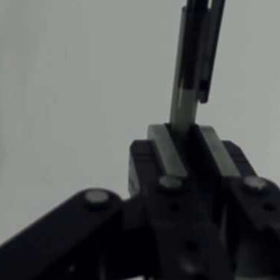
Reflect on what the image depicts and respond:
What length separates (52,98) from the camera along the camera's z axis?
0.913 feet

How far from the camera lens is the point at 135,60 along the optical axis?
10.49 inches

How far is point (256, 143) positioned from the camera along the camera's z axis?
289mm

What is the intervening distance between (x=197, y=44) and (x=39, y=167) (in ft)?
0.569

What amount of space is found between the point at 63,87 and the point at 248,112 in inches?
3.90

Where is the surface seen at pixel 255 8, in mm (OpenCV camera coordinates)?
(55, -64, 251)

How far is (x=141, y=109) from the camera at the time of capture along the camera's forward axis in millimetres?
281

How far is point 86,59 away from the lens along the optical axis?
0.266 meters

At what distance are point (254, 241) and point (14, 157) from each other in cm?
20.8

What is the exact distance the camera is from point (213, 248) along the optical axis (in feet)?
0.327

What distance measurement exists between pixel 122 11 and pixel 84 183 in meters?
0.107

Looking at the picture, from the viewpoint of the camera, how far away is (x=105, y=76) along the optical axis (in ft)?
0.890

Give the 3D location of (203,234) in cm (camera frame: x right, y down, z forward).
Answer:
(1.2, 1.8, 10.5)

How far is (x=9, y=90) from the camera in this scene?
0.277 m

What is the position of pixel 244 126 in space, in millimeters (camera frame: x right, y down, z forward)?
(55, -8, 284)

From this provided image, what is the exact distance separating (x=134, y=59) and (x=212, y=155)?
13.1 cm

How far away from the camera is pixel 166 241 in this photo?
10.1cm
